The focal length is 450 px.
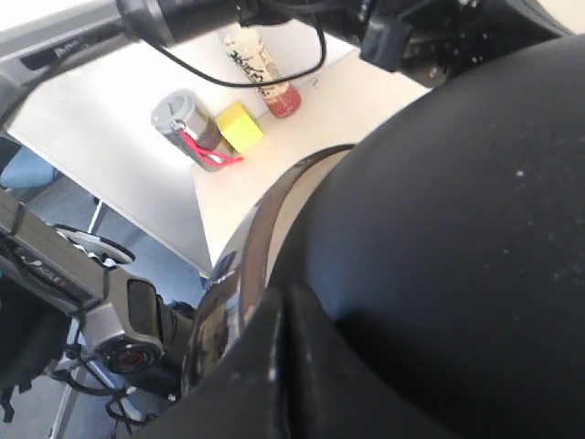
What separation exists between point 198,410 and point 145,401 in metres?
0.531

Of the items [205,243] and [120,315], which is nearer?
[120,315]

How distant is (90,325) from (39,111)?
387mm

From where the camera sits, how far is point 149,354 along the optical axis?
47.4cm

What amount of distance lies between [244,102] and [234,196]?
0.169 meters

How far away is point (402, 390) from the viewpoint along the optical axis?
9.8 centimetres

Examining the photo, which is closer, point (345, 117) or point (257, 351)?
point (257, 351)

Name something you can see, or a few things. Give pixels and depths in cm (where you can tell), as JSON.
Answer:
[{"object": "bottle", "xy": [266, 79]}, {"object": "yellow block", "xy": [240, 125], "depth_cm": 74.3}, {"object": "helmet", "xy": [457, 229]}, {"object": "grey flask", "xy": [187, 127], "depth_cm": 70.2}, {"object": "visor", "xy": [260, 229]}]

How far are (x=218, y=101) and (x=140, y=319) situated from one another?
0.413m

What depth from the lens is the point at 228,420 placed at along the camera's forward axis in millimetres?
63

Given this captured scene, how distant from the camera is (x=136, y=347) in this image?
46.3 cm

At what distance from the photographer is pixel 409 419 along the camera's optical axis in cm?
6.4

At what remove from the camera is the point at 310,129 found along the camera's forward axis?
0.723m

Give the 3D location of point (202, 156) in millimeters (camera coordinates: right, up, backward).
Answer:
(-147, 73, -743)

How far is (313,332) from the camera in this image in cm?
9.2

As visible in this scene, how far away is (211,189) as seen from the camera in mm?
769

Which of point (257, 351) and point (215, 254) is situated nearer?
point (257, 351)

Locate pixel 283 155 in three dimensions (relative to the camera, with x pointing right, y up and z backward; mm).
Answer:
(-13, 74, -720)
